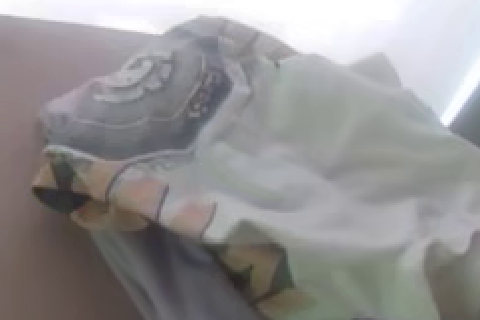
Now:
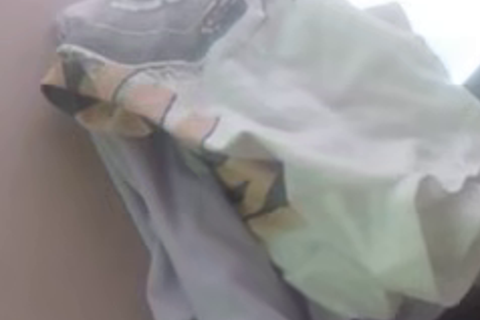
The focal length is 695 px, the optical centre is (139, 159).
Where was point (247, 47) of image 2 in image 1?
[236, 126]
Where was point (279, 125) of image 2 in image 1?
[276, 207]
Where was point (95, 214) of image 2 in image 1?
[102, 312]
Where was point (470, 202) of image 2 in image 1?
out of view
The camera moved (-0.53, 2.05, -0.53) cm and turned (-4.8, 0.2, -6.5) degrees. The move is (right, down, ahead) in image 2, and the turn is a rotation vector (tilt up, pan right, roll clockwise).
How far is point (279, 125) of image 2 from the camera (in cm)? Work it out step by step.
Same point in image 1: (276, 207)
Lens distortion: small
Corrected for the turn = (276, 207) rotated by (4.8, -0.2, 6.5) degrees = (270, 164)
Shift in y = 164 - 125 = 39 px
Pixels from centre = 164 - 159 = 5 px
Depth = (focal length * move down - pixels from centre * move ahead) / shift = (695 * 2.05 - 5 * (-0.53)) / 39 = (1424.75 - (-2.65)) / 39 = 1427.4 / 39 = 36.6 cm
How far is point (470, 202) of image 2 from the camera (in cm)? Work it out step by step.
Same point in image 1: out of view, so can't triangulate
Depth by eye ≈ 33.2 cm
